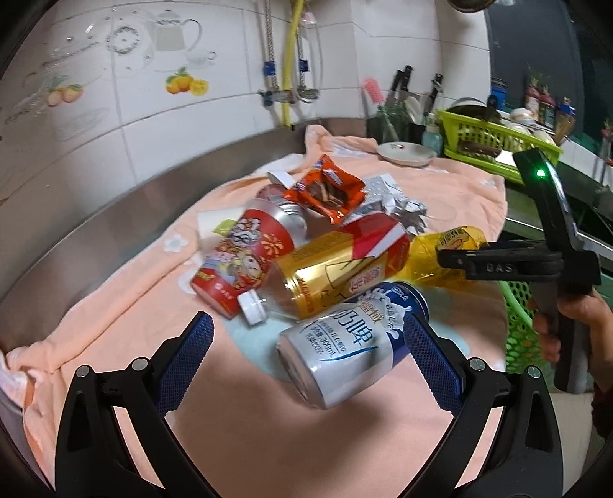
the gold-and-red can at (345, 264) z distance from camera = 20.7 cm
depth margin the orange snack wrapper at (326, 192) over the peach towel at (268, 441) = 14.7 cm
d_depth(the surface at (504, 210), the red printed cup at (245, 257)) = 14.6 cm
